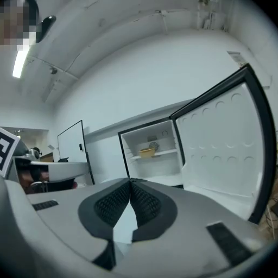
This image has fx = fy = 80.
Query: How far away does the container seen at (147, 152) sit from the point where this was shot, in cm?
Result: around 55 cm
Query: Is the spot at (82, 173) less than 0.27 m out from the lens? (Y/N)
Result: Y
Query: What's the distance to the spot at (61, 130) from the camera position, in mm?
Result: around 1708 mm
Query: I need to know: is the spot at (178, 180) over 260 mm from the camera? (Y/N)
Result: Y
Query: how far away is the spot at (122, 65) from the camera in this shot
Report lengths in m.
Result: around 1.12 m
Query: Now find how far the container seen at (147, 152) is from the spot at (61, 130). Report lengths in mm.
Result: around 2498 mm
